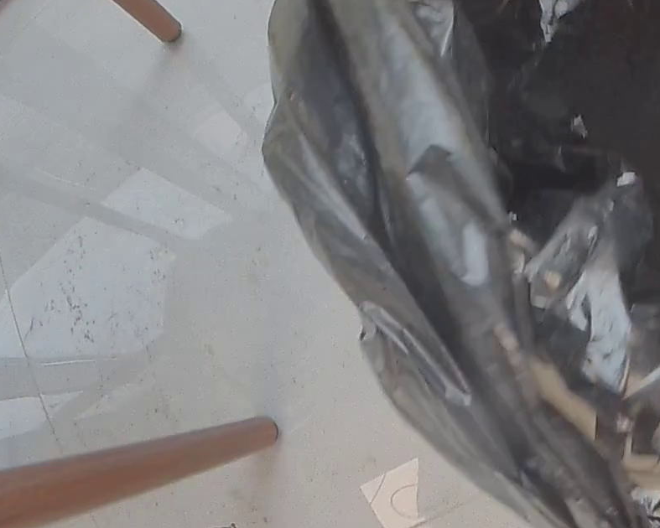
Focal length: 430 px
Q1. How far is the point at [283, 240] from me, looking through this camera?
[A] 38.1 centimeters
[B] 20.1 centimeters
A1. A

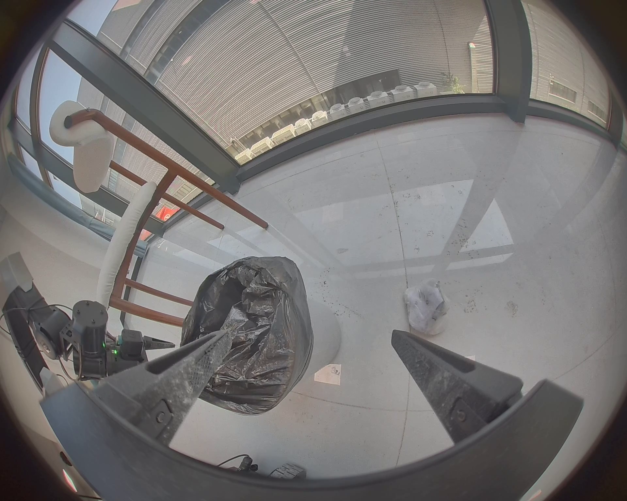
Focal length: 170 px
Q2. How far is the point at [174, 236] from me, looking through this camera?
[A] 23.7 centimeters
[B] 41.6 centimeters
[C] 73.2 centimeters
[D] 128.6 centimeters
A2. D

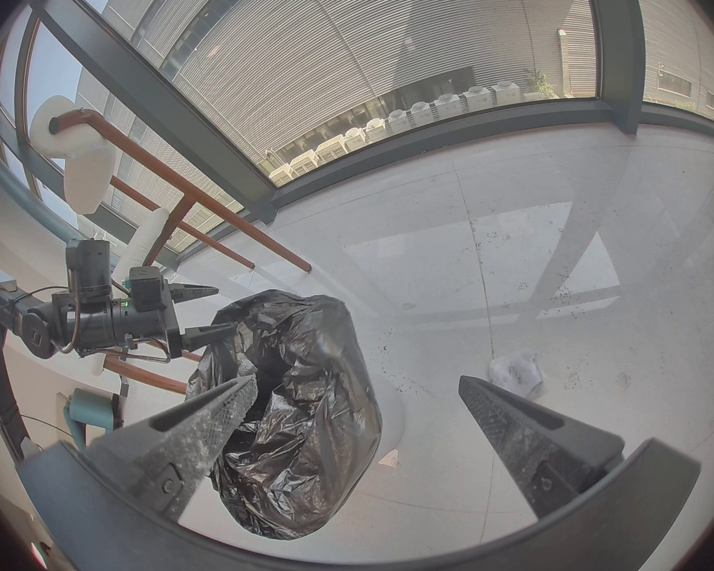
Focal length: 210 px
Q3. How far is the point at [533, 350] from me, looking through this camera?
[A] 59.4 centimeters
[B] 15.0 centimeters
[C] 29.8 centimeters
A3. C

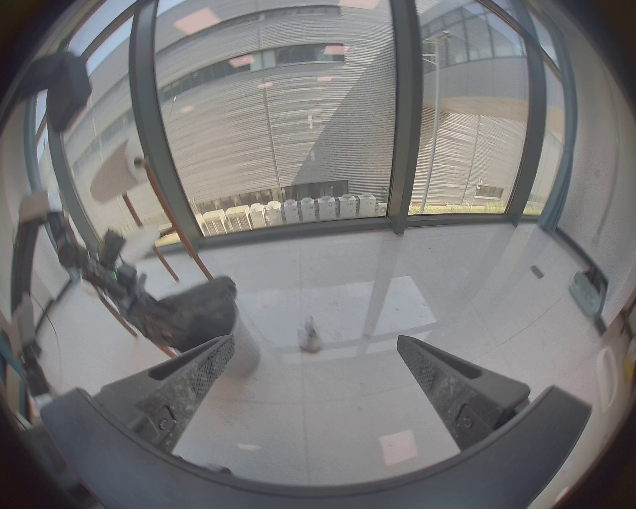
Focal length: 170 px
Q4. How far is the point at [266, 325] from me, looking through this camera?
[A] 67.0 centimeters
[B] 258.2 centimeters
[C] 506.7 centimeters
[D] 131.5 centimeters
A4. A

